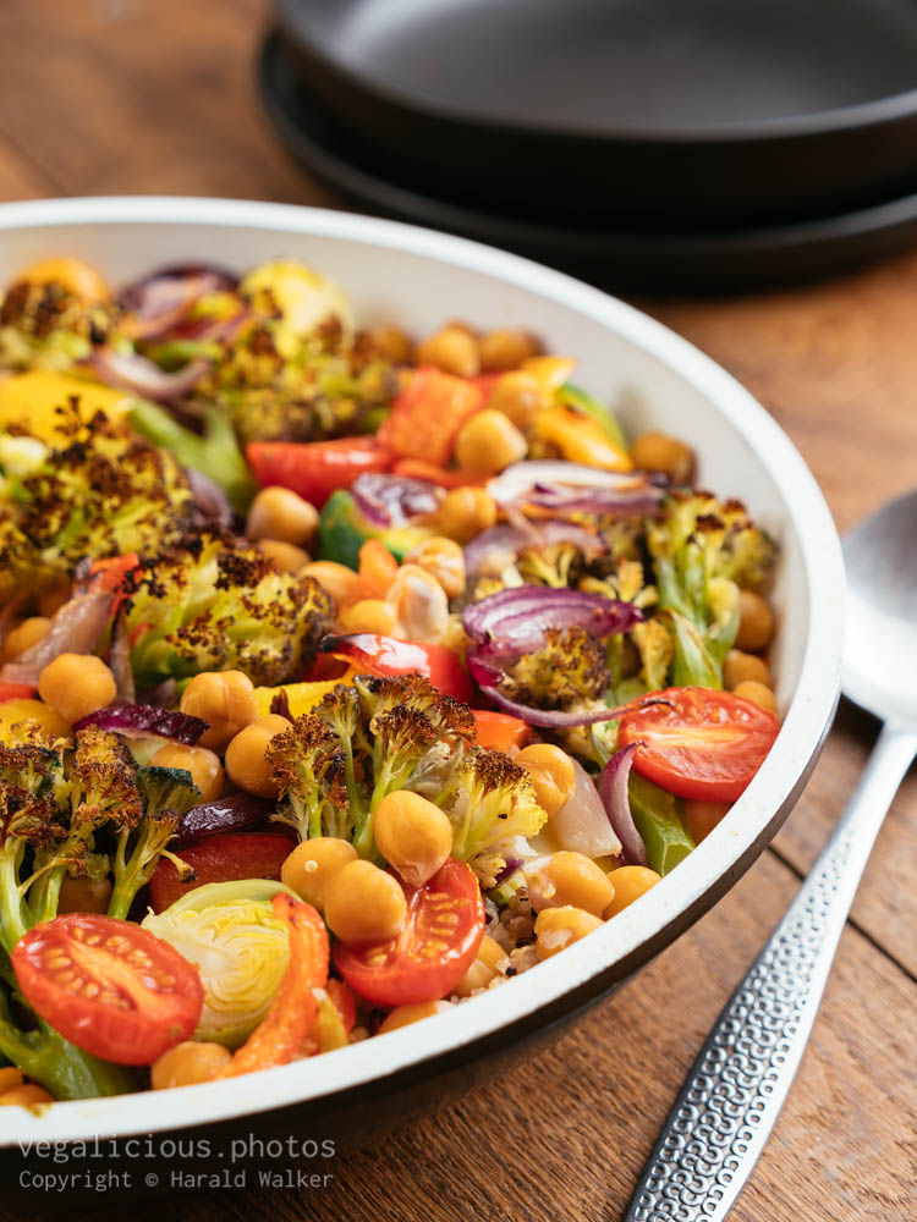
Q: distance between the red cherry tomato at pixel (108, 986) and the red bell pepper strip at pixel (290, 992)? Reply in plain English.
Estimated: 2.7 cm.
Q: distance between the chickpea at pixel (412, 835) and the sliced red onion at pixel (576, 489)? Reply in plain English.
Estimated: 11.3 cm.
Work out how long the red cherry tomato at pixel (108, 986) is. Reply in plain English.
That's around 2.9 cm.
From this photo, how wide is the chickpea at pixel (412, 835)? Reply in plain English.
Probably around 1.2 cm.
